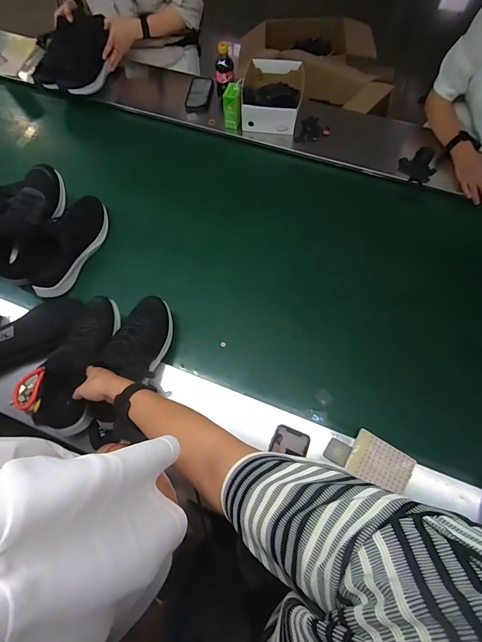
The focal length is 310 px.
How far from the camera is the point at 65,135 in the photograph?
1.120m

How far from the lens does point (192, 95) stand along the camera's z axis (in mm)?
1119

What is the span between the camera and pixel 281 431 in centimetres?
69.0

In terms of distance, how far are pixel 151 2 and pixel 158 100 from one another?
29.0 centimetres

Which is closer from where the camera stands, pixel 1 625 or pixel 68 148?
pixel 1 625

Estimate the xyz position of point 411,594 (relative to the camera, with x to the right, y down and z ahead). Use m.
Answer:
(0.087, 0.139, 0.160)

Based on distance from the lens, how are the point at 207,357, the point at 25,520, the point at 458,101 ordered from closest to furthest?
the point at 25,520
the point at 207,357
the point at 458,101

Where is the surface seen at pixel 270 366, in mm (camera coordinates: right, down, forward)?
(73, 111, 766)

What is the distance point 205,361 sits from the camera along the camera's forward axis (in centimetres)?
80.7

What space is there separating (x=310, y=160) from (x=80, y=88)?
82.0 cm

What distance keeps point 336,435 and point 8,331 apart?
2.669ft

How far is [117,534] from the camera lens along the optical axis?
0.211 m

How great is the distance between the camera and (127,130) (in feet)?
3.770

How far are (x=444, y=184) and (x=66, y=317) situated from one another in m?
1.204

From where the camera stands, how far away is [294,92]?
1060 mm

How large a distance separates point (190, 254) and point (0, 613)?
0.745 m

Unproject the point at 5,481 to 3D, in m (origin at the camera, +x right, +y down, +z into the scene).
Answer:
(-0.120, 0.082, 0.161)

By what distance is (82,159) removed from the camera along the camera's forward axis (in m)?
1.109

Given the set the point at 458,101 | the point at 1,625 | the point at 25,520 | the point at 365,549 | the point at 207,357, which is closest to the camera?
the point at 1,625

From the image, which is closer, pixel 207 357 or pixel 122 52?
pixel 207 357

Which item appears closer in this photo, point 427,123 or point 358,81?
point 427,123

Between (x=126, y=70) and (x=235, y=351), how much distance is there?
122.8 cm

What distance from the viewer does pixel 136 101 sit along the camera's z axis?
1305mm
